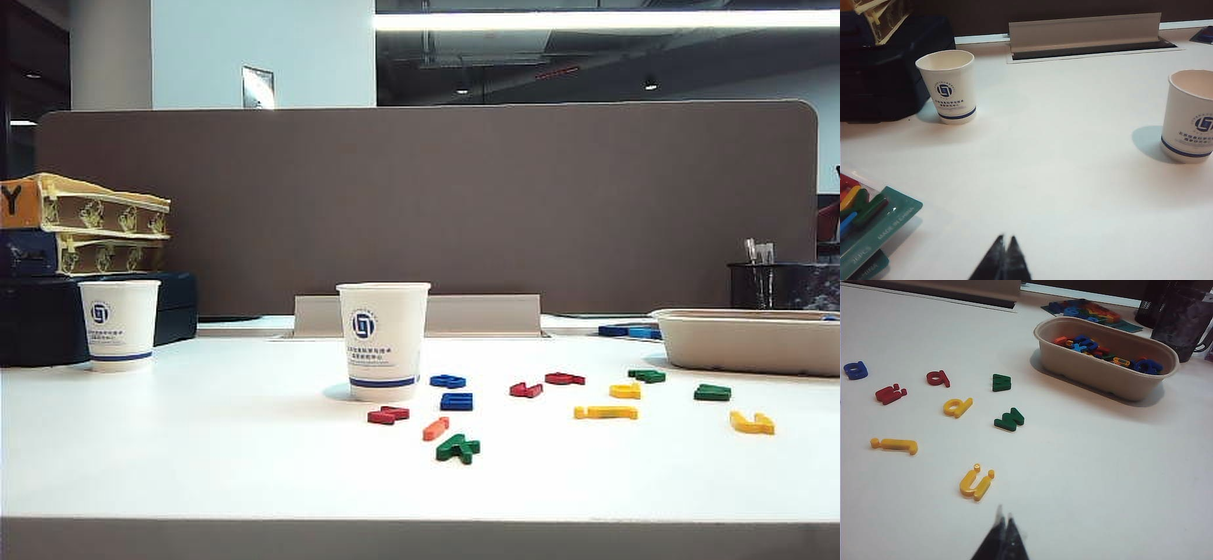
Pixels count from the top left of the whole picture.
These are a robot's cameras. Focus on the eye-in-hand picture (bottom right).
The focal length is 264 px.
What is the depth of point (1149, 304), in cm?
54.4
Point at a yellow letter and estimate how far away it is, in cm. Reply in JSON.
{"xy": [975, 483], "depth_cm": 22.3}
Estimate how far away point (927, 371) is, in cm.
34.1
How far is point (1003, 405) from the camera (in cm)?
30.6
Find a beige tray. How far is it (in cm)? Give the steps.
Pixel: (1096, 373)
Edges: (1038, 340), (1165, 377)
Span in the image = √((1165 − 1038)² + (377 − 340)²) = 132 px
Actual span ≈ 15.5 cm
Distance = focal length × actual span / span in the image = 264 × 15.5 / 132 = 31.0 cm
